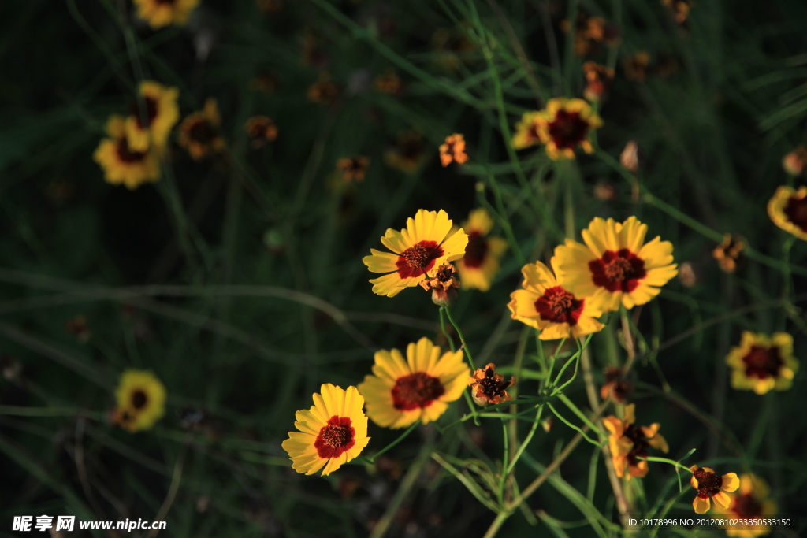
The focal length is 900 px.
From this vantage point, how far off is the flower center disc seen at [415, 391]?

~0.247 m

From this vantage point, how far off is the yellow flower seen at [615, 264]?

~0.246 m

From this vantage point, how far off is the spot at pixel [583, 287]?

~0.241 m

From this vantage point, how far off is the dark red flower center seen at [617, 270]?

~0.245 m

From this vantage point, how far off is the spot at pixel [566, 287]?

~0.241 m

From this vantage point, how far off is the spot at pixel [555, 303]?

~0.247 m

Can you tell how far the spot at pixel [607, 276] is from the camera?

~0.244 m

